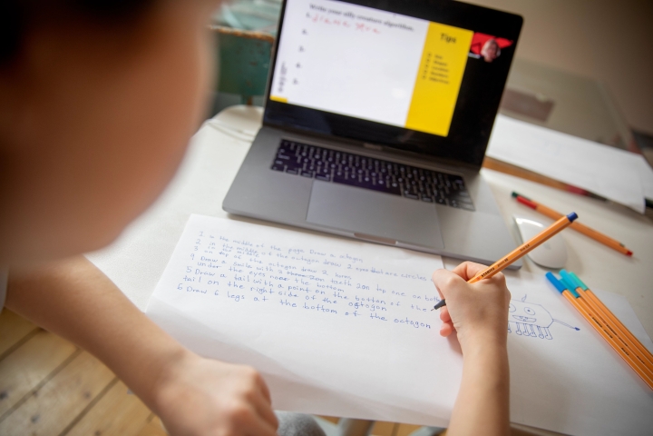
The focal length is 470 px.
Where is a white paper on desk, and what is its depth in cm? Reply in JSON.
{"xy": [326, 322], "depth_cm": 41.0}
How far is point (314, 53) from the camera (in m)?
0.601
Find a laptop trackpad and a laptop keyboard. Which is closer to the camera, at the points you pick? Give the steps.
Laptop trackpad: pixel (374, 214), depth ≈ 53.1 cm
Laptop keyboard: pixel (372, 174), depth ≈ 60.0 cm
Depths: 53.1 < 60.0
Closer to the camera: laptop trackpad
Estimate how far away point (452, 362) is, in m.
0.400
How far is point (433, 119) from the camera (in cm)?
63.1
